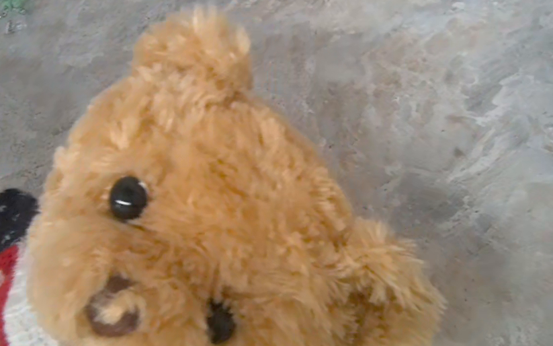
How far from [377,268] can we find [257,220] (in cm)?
4.2

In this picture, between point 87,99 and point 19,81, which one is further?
point 19,81

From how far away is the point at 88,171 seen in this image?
143 mm

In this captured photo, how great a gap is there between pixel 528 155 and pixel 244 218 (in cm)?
14.4

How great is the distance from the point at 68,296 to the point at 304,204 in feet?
0.236

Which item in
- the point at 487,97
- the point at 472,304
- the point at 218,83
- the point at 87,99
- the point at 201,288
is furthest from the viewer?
the point at 87,99

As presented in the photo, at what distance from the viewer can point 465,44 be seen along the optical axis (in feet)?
0.796

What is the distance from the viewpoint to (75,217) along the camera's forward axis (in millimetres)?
134

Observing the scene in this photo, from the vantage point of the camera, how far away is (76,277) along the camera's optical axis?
120 mm

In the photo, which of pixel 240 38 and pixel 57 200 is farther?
pixel 240 38

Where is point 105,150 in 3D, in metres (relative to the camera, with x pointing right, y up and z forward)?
(-0.053, 0.006, 0.145)

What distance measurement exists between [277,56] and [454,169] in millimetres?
127

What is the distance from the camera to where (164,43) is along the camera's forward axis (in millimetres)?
161

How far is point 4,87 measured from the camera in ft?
1.217

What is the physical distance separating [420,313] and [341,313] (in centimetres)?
2.7

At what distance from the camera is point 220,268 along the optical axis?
13.5cm

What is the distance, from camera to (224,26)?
162 millimetres

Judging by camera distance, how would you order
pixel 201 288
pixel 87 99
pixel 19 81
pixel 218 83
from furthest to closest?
pixel 19 81 → pixel 87 99 → pixel 218 83 → pixel 201 288

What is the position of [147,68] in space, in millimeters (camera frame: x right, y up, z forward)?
(-44, 32, 159)

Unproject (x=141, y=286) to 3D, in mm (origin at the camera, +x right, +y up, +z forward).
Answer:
(-36, -29, 122)

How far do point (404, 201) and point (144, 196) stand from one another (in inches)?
5.15

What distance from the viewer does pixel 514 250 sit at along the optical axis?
0.193 metres

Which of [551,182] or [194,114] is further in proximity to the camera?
[551,182]
